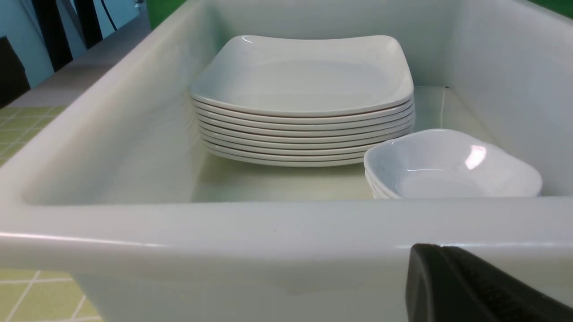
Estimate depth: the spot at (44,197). 198 mm.
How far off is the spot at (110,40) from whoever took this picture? 917 mm.
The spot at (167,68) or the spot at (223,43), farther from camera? The spot at (223,43).
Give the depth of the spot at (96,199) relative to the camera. 242 mm.
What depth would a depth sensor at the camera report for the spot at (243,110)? 381 mm.
